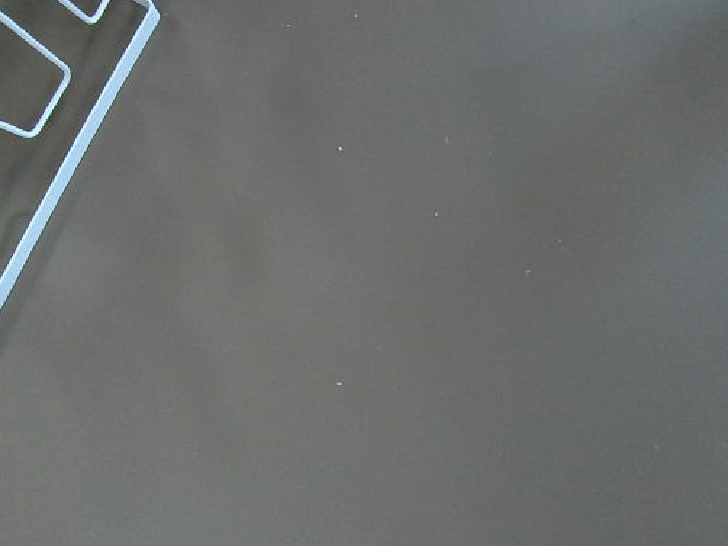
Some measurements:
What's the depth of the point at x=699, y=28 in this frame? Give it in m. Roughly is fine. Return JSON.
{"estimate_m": 0.39}

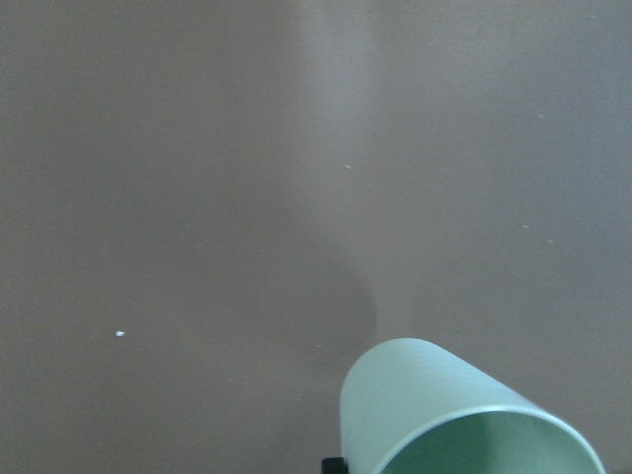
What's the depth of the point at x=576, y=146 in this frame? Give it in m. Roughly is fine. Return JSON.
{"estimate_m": 0.27}

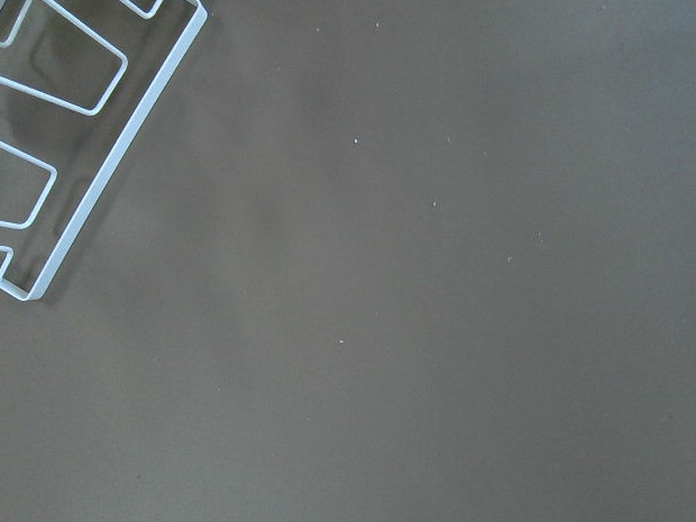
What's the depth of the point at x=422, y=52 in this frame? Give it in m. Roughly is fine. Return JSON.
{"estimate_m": 0.34}

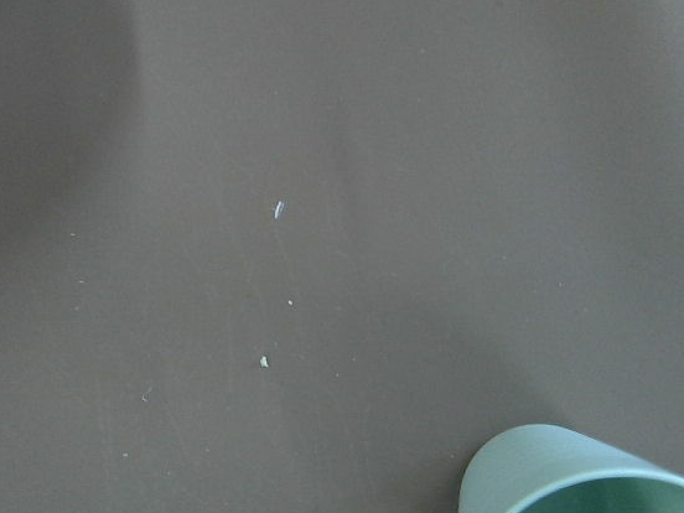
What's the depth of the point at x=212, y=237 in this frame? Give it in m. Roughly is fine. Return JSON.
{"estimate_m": 0.23}

